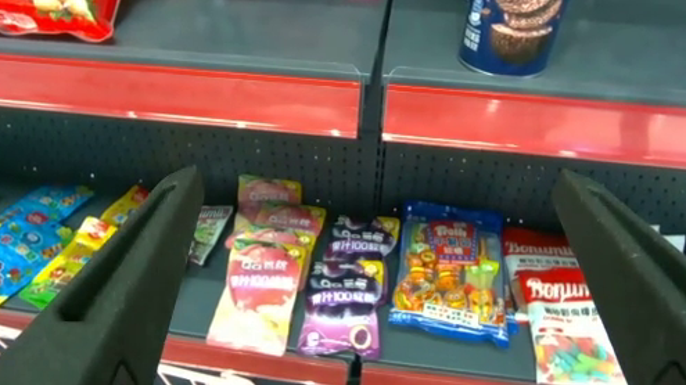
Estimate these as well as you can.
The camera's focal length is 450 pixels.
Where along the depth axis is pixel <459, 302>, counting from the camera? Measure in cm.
Close to 61.9 centimetres.

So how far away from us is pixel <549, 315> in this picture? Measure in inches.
Around 23.9 inches.

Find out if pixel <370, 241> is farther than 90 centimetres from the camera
nope

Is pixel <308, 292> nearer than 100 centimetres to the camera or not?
yep

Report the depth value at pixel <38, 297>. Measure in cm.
The depth is 66.2 centimetres.

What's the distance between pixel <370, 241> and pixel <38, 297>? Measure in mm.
About 497 millimetres apart.

